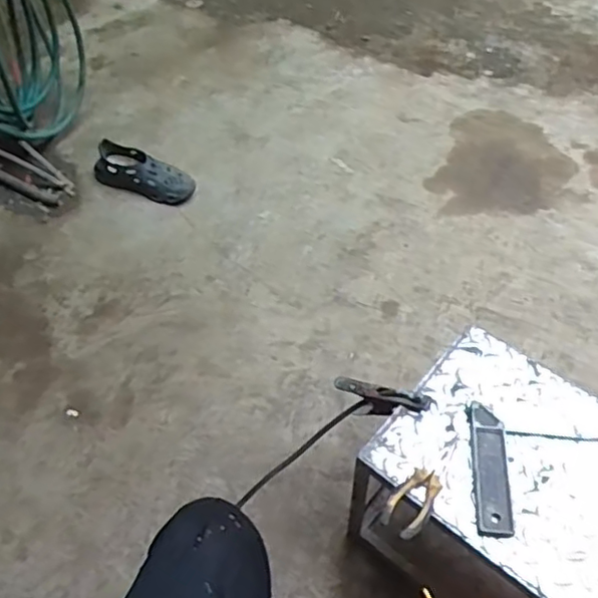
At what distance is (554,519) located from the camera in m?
0.785

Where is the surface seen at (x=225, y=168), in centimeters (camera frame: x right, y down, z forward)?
(-20.1, -35.6, 168.4)

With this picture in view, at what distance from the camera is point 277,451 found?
1171 mm

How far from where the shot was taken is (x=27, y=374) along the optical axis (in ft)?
4.021

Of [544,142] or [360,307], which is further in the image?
[544,142]

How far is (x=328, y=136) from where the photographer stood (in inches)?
68.50

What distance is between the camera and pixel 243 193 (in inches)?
63.34

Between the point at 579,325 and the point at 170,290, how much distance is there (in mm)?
900

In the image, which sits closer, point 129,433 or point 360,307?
point 129,433

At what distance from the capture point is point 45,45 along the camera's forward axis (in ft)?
5.880

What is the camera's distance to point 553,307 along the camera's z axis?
1.382 metres

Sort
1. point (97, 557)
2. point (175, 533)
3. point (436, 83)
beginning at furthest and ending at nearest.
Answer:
point (436, 83) > point (97, 557) > point (175, 533)

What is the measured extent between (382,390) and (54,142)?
1192 mm

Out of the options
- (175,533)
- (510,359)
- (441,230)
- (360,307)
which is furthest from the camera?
(441,230)

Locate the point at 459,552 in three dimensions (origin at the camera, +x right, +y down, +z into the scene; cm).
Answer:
(27.2, 43.0, 105.0)

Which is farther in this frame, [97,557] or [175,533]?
[97,557]

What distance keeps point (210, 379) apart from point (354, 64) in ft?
4.021

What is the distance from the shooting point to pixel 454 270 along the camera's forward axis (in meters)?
1.449

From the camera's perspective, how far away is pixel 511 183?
1622 mm

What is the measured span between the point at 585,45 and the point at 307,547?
1884mm

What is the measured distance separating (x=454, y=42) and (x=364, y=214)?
2.981 ft

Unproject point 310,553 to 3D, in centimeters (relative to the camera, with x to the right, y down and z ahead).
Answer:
(2.0, 43.1, 104.8)

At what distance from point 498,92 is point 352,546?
144.1 centimetres
